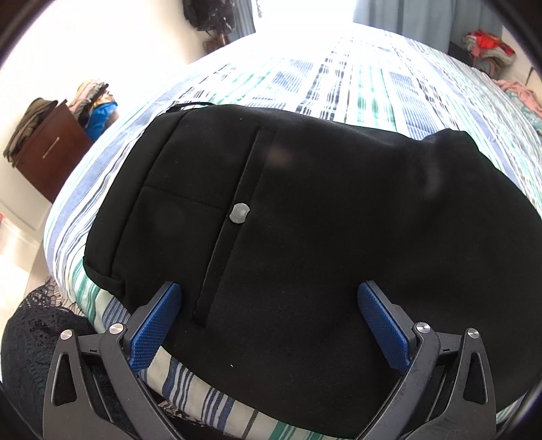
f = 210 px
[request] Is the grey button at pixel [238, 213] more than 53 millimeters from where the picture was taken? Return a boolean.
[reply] true
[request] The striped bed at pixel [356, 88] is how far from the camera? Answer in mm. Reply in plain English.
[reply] From where the picture was taken, the striped bed at pixel [356, 88] is about 249 millimeters away.
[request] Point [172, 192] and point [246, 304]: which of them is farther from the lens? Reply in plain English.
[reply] When point [172, 192] and point [246, 304] are compared by camera distance, the farther is point [172, 192].
